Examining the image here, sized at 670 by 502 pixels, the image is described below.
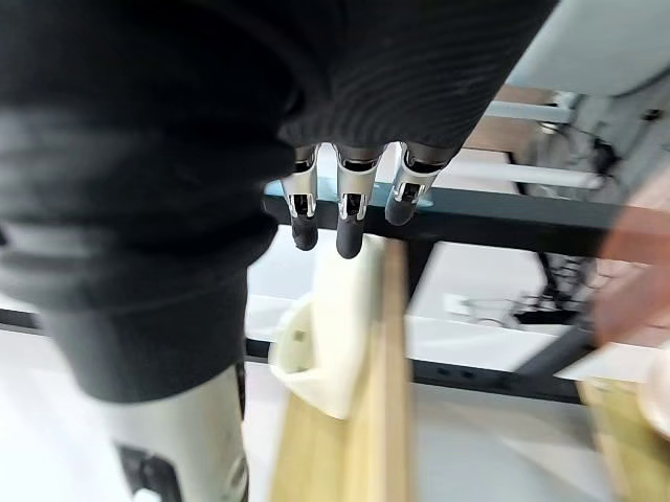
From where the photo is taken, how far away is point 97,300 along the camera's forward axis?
0.141 feet

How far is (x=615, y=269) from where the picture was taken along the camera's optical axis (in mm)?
203

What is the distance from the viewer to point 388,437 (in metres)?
0.15

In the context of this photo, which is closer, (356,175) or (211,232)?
(211,232)

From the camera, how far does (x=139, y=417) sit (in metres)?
0.05

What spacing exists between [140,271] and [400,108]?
0.181 feet

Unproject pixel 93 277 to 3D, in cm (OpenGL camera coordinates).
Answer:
(-3.1, -0.2, -4.2)

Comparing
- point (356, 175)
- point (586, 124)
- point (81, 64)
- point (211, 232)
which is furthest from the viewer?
point (586, 124)

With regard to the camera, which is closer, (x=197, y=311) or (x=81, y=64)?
(x=81, y=64)

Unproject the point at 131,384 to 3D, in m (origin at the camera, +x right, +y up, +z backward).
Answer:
(-0.031, -0.019, -0.050)

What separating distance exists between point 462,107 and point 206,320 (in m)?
0.07

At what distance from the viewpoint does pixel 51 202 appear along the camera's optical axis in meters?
0.04

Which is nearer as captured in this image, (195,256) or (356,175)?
(195,256)

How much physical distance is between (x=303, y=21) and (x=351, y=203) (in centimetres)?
10.3

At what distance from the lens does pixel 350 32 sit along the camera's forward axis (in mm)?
43

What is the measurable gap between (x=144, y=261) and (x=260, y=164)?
0.02 metres

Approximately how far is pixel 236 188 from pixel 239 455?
0.06m

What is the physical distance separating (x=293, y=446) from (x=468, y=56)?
0.36 m

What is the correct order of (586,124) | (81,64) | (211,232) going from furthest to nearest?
(586,124)
(211,232)
(81,64)

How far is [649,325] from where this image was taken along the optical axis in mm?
186

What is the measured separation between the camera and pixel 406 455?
0.498ft

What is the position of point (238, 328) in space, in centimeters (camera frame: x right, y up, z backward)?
(-1.7, -1.3, -6.3)

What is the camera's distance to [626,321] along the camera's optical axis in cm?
19.9
